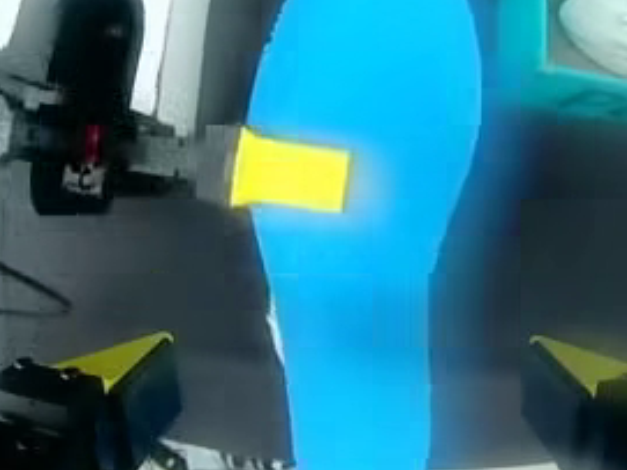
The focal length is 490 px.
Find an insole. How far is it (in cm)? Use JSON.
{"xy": [369, 68], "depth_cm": 18.3}
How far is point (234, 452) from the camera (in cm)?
49.8
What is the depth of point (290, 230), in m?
0.178
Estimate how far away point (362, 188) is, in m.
0.178
